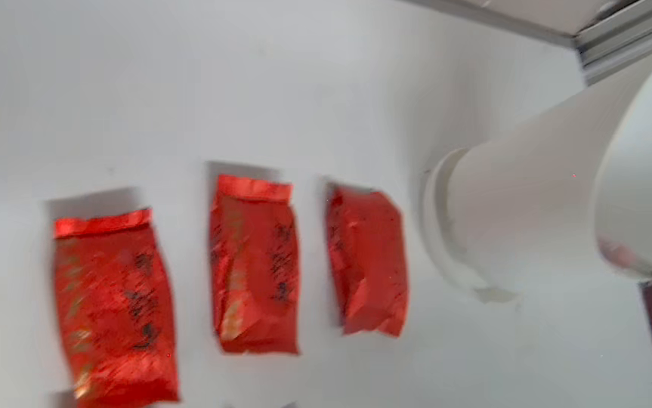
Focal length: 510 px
Say the depth of the point at (165, 104). I need it in cm. Use a full sentence.
The distance from the camera to the point at (165, 104) is 31 cm.
Work out how far the point at (137, 1) is from the white cup at (550, 185). I need it in cm. Use a full sentence.
The 3D distance between the point at (137, 1) and the white cup at (550, 185) comes to 28 cm.
What depth does the camera see the point at (226, 267) at (cm)? Use a full sentence.
The point at (226, 267) is at a depth of 30 cm.
Can you see whether the point at (427, 55) or the white cup at (550, 185) is farther from the camera? Use a full sentence.
Given the point at (427, 55) and the white cup at (550, 185), the farther one from the lens is the point at (427, 55).
From the viewpoint of this shot, is the point at (255, 362) under 69 cm away? Write 1 for yes and 0 for no.
1
How far back from the lens is the point at (648, 345) (cm)? Use a full sentence.
From the viewpoint of this photo, the point at (648, 345) is 61 cm away.
Which is more close to camera, the point at (137, 1) or the point at (96, 366)? Use a full sentence.
Of the point at (137, 1) and the point at (96, 366), the lower depth value goes to the point at (96, 366).
